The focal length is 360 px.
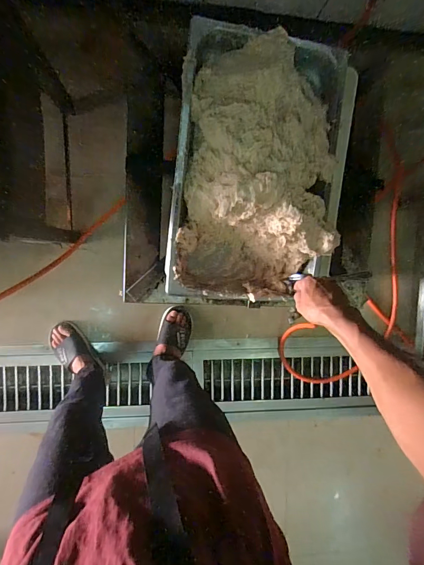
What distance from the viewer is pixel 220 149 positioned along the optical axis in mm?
670

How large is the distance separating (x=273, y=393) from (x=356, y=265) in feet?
2.726

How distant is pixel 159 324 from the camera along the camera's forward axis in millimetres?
1452

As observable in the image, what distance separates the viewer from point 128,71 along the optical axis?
2.402 feet

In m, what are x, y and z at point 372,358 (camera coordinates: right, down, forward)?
(0.205, 0.097, 0.454)

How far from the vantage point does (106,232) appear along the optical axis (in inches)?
53.24

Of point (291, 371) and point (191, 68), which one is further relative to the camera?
point (291, 371)

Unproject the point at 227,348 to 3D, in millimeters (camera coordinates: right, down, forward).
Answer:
(61, 267, 1445)

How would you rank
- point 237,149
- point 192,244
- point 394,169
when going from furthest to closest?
point 394,169 → point 192,244 → point 237,149

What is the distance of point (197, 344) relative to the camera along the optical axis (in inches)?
55.50

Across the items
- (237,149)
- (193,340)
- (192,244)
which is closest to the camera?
(237,149)

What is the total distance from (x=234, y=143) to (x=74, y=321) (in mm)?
1018

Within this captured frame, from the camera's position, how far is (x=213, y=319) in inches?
56.27

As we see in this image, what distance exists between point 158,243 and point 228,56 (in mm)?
414

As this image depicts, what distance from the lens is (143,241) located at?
83.0 centimetres

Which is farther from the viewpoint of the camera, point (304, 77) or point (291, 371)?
point (291, 371)

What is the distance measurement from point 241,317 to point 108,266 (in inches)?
22.28

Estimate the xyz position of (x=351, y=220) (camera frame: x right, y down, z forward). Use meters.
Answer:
(0.373, -0.166, 0.950)

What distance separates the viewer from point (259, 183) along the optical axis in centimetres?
66.4

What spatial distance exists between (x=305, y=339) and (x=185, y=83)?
44.32 inches

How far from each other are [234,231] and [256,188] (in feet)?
0.470

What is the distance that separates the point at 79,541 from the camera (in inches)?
15.42

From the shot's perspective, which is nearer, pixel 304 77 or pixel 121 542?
pixel 121 542
